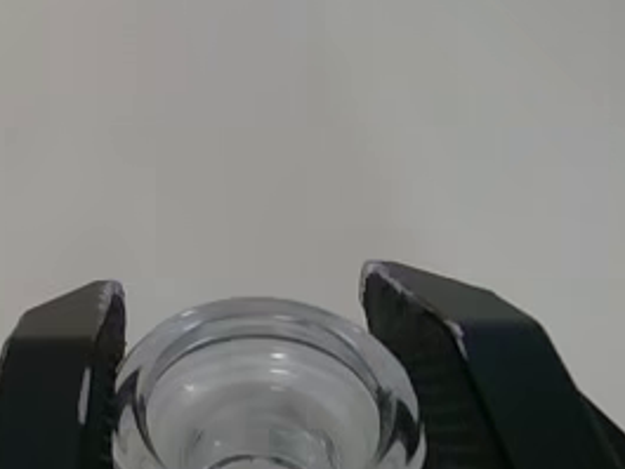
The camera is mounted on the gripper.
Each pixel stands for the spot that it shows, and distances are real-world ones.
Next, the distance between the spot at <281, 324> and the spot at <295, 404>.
Close to 0.8cm.

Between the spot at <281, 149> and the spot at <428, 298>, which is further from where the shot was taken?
The spot at <281, 149> is further away.

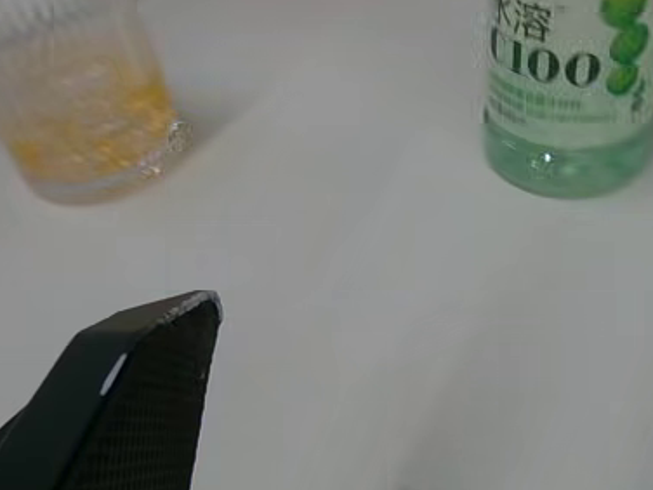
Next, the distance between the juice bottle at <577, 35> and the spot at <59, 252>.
Close to 19.7cm.

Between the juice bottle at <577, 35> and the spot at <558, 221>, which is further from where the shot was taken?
The spot at <558, 221> is further away.

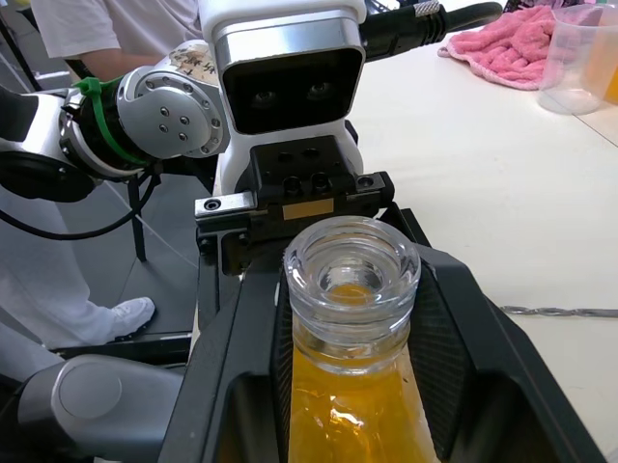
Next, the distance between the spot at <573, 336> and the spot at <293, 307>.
Close to 22.1cm.

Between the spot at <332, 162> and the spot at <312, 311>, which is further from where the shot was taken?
The spot at <332, 162> is further away.

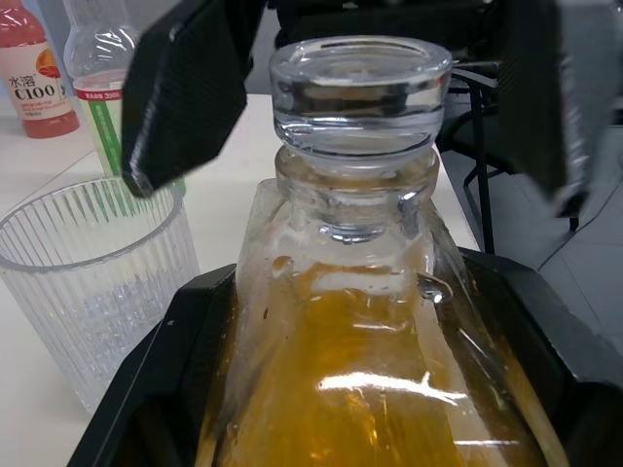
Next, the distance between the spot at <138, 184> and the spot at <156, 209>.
Close to 12.3cm.

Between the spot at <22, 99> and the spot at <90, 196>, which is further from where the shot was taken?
The spot at <22, 99> is further away.

